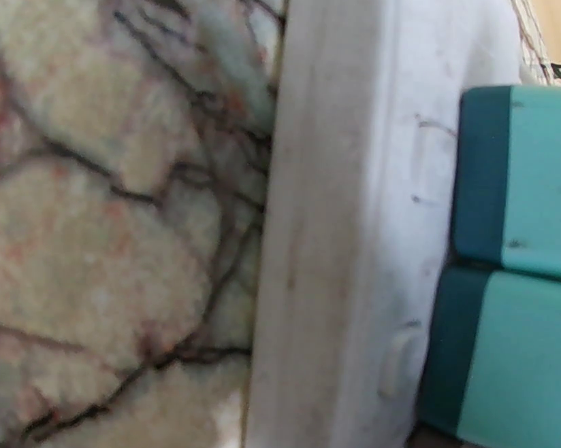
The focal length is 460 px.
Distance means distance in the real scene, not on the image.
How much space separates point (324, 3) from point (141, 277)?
63 mm

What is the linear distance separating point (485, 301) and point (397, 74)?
0.049 m

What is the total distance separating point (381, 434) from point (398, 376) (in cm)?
1.4

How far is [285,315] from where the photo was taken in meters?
0.088

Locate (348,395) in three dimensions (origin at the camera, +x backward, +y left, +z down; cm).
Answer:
(-8.0, -1.3, 3.2)

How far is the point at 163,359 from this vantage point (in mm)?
84

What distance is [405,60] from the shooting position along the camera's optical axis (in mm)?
77

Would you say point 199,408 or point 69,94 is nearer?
point 69,94

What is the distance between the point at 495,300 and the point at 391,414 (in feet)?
0.110

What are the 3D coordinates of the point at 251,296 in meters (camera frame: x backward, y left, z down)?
(-0.100, 0.006, 0.016)

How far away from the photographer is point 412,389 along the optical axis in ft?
0.312

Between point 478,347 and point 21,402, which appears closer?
point 21,402

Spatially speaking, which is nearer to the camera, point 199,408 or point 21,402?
point 21,402

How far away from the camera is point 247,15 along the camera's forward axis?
0.087m

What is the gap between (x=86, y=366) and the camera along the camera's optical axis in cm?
7.1

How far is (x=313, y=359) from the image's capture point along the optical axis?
0.272 ft

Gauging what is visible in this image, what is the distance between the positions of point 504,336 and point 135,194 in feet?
0.252

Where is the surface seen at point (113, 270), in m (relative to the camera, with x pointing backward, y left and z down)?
(-0.074, 0.029, 0.008)

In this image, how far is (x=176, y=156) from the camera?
0.264 feet

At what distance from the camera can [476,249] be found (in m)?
0.090

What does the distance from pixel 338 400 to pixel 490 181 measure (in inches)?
2.14
